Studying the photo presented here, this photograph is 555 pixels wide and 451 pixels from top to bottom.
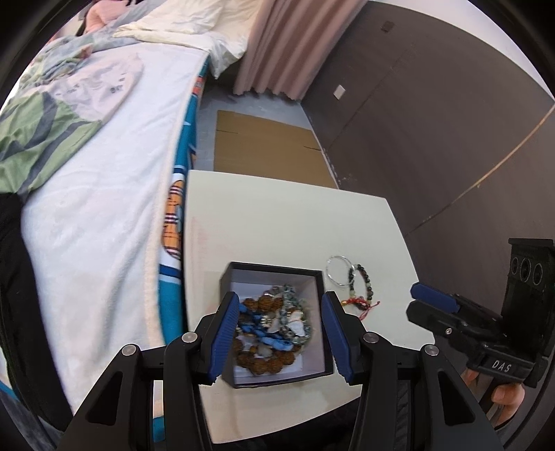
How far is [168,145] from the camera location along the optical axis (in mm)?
298

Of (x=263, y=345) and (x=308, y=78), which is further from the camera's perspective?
(x=308, y=78)

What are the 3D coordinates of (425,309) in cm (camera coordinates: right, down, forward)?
(11.2, 5.2, 12.9)

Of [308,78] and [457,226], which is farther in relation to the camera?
[308,78]

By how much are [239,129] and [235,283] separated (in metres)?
1.12

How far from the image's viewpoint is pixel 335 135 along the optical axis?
119.6 cm

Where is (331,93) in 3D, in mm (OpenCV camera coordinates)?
(365, -1028, 1195)

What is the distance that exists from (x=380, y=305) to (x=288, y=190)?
0.822ft

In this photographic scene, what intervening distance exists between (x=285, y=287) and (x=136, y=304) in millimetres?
169

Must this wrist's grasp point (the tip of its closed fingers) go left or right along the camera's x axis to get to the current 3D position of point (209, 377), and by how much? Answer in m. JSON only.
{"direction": "left", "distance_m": 0.025}

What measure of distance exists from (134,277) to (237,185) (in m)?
0.20

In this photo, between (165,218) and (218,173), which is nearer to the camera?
(165,218)

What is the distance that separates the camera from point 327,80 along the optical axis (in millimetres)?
1212

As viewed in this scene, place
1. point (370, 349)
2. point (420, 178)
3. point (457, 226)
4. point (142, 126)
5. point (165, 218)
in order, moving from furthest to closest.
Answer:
point (420, 178) → point (457, 226) → point (142, 126) → point (165, 218) → point (370, 349)

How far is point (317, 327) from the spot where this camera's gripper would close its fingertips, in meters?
0.11

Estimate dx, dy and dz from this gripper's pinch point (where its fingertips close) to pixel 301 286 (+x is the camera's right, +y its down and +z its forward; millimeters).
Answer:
(27, 18, 117)

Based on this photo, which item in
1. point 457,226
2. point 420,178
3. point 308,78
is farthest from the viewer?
point 308,78

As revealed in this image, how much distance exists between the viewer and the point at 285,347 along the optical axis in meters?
0.20

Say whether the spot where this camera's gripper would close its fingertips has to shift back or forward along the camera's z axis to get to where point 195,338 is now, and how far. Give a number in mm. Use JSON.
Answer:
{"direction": "back", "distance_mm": 54}

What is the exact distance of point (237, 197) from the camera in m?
0.30

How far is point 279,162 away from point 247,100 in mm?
676

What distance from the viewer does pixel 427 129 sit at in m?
0.64

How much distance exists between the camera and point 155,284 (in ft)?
0.67

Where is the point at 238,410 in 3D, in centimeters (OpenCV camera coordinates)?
(-4.4, 18.2, 17.4)

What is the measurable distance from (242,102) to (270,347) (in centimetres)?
152.9

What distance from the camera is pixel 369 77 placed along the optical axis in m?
0.87
